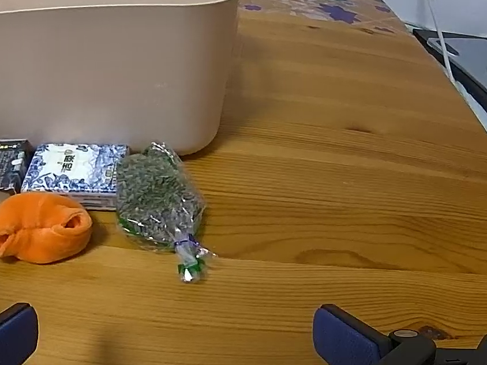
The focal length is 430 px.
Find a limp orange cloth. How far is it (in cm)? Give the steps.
Position in the image: (37, 233)
Edges: (31, 263), (41, 191)
Size in pixels = √((41 - 31)² + (263 - 191)²) = 73 px
True size ≈ 4.1 cm
Depth = focal length · true size / size in pixels = 430 · 4.1 / 73 = 24.2 cm
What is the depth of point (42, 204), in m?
0.234
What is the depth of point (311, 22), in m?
0.526
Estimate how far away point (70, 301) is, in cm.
22.3
